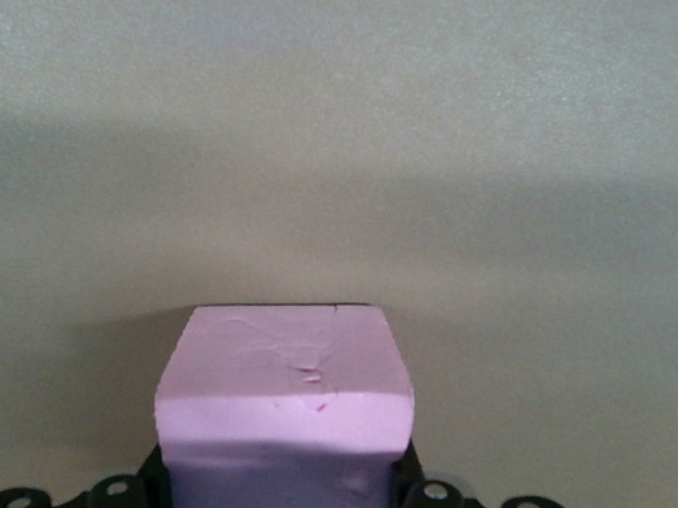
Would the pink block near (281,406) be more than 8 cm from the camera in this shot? Yes
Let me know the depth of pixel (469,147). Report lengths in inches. About 6.6 in.
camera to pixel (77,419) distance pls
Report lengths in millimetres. That's 177 mm.
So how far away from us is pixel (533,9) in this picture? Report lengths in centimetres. 16.0 cm, roughly.
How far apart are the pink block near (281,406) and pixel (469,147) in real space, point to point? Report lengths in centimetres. 10.5 cm or so.
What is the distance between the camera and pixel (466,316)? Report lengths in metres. 0.185 m, roughly.
